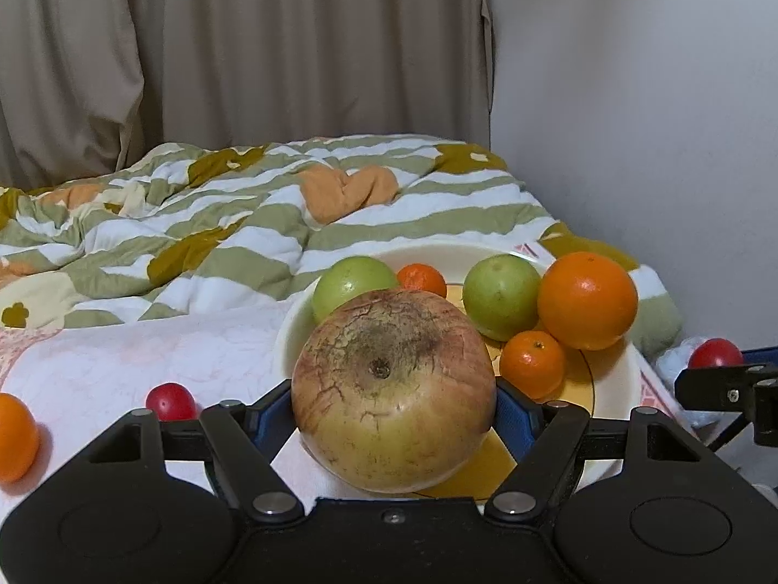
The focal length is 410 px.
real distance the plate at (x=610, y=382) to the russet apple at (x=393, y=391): 156 mm.
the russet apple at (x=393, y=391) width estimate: 64 mm.
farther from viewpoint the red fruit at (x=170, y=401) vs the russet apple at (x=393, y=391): The red fruit.
